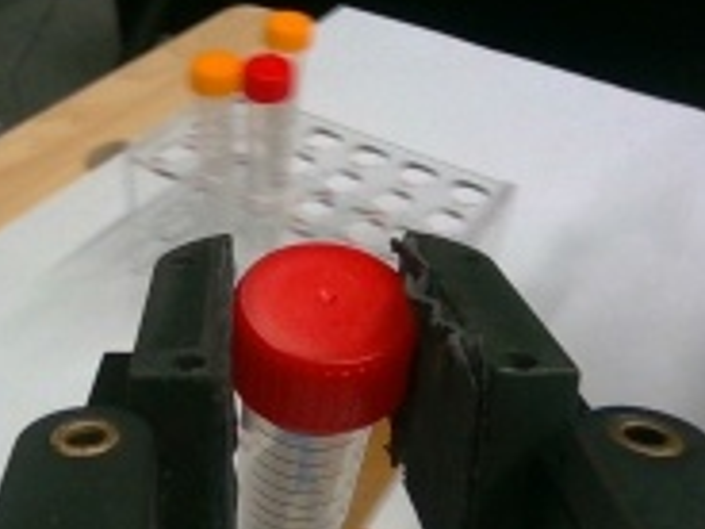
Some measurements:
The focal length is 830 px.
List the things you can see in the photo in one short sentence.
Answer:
I can see a black gripper, capped tubes, a clear rack, white paper and a wooden surface.
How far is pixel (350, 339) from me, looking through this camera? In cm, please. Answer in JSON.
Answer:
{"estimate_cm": 8.9}
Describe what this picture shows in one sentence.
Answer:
A black gripper has a red-capped clear tube between its jaws, with a clear rack holding more capped tubes blurred in the background.
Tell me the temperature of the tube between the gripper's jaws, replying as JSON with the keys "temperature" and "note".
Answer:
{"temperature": null, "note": "The tube's temperature can't be told from the photo."}
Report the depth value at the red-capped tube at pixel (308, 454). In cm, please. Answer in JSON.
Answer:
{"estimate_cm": 9.2}
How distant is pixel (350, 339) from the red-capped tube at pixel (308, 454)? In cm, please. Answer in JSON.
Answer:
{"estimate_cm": 1.4}
